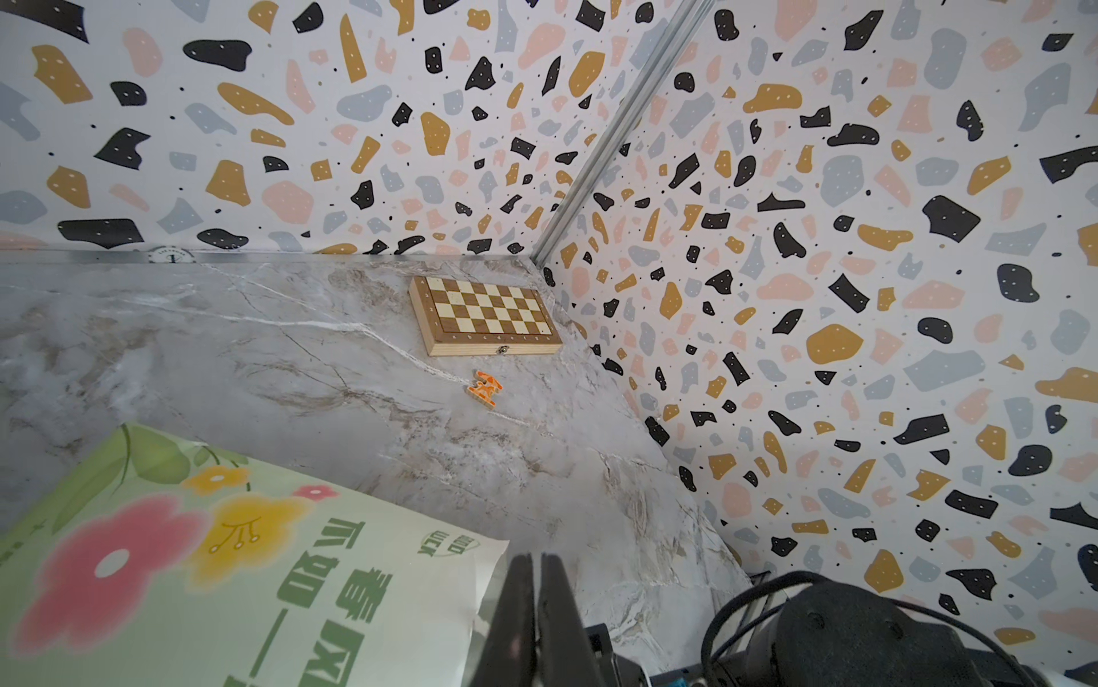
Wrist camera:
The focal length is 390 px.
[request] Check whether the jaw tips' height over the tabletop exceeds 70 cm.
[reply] No
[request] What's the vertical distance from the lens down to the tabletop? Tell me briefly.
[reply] The lens's height over the tabletop is 42.0 cm.
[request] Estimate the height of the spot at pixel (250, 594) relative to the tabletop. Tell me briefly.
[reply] The spot at pixel (250, 594) is 17.1 cm above the tabletop.
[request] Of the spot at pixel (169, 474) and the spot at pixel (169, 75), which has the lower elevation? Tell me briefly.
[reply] The one that's lower is the spot at pixel (169, 474).
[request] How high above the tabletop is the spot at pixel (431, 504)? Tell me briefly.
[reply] Relative to the tabletop, the height of the spot at pixel (431, 504) is 0.0 cm.
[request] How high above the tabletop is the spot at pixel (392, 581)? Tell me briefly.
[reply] The spot at pixel (392, 581) is 19.9 cm above the tabletop.
